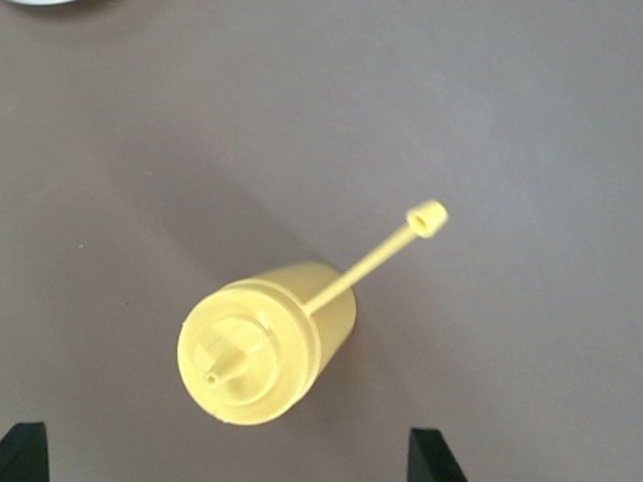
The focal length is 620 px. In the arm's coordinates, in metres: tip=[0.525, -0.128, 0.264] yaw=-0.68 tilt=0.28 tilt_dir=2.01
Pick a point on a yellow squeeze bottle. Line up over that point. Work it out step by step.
Yellow squeeze bottle: at (265, 333)
Going straight down, the gripper lands at: (309, 353)
Gap right in the image ~ -0.017 m
Gap up in the image ~ 0.011 m
Image right, in the arm's axes = (cos(yaw), sin(yaw)) = (cos(-0.68), sin(-0.68)) = (0.778, -0.629)
Image up, in the arm's axes = (-sin(yaw), cos(yaw)) = (0.629, 0.778)
Move = gap right * image right + gap up * image up = -0.017 * (0.778, -0.629) + 0.011 * (0.629, 0.778) = (-0.006, 0.019) m
Goal = tip + move = (0.525, -0.128) + (-0.006, 0.019) = (0.519, -0.109) m
Distance to move = sqrt((-0.006)**2 + 0.019**2) = 0.01992 m
Lined up to begin with (within 0.02 m)? 0.01992 < 0.02, so yes
